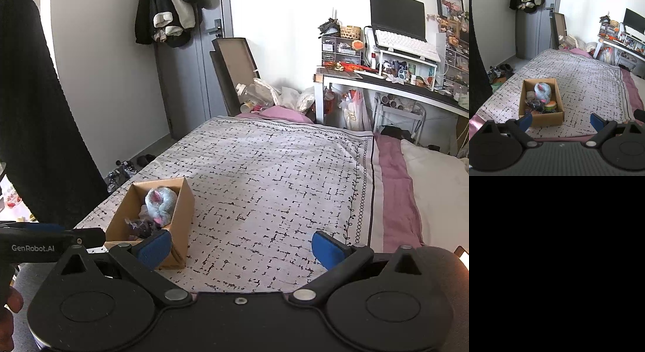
What's the depth to the soft burger-shaped toy at (550, 105)? 16.1 inches
What distance separates point (494, 82) from the camera? 47.0 inches
Which one is less deep in the scene, point (500, 34) or the pale lilac quilt at (582, 84)? the pale lilac quilt at (582, 84)
